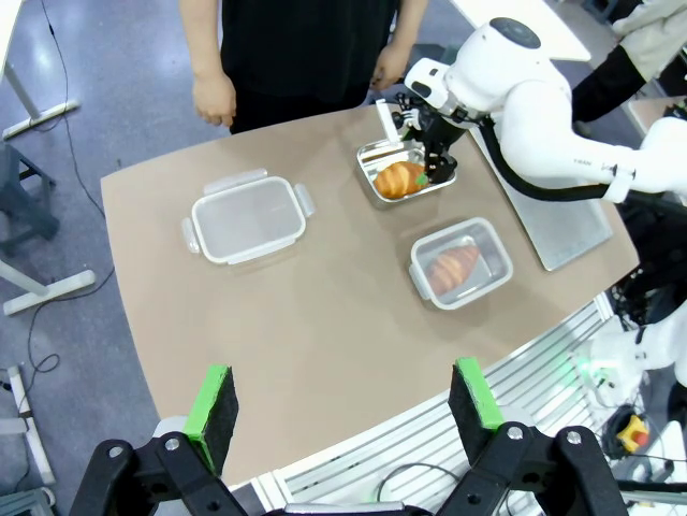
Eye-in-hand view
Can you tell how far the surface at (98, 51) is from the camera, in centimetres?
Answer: Roughly 170.2 centimetres.
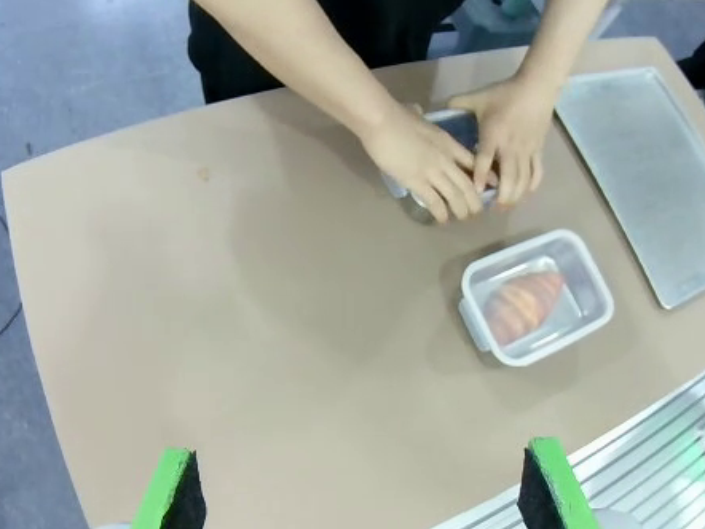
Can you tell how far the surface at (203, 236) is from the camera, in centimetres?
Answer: Roughly 67.0 centimetres.
